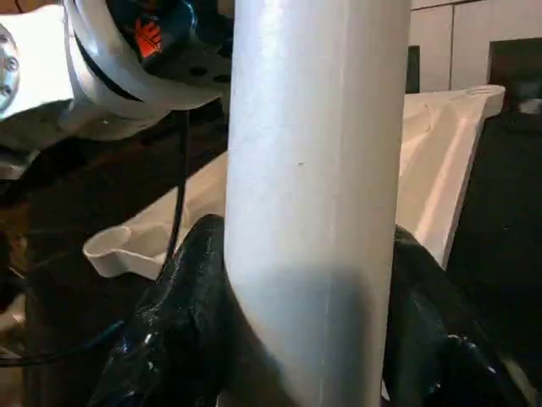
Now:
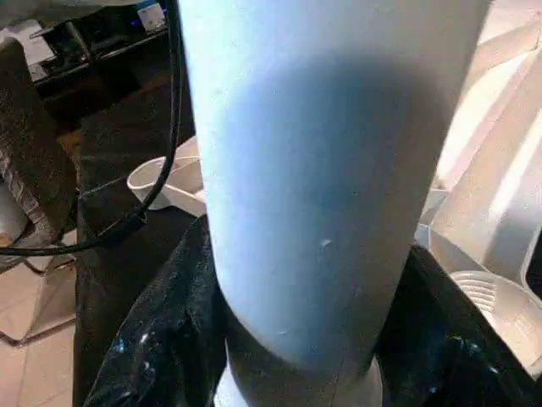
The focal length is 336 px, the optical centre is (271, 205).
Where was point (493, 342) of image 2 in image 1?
on the gripper
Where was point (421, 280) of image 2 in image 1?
on the gripper
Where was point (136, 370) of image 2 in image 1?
on the gripper
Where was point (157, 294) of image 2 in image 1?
on the gripper
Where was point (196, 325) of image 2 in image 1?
on the gripper
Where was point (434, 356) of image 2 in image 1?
on the gripper
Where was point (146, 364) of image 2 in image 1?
on the gripper
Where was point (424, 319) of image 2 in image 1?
on the gripper
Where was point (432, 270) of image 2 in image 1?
on the gripper
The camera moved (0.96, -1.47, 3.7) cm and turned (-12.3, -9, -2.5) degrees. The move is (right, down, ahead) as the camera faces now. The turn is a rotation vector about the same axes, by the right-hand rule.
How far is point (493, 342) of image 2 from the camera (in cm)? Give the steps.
Match in image 1: it moves with the camera, so can't triangulate
Depth ≈ 6.0 cm
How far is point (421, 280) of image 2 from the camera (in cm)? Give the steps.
Match in image 1: it moves with the camera, so can't triangulate
Depth ≈ 7.2 cm
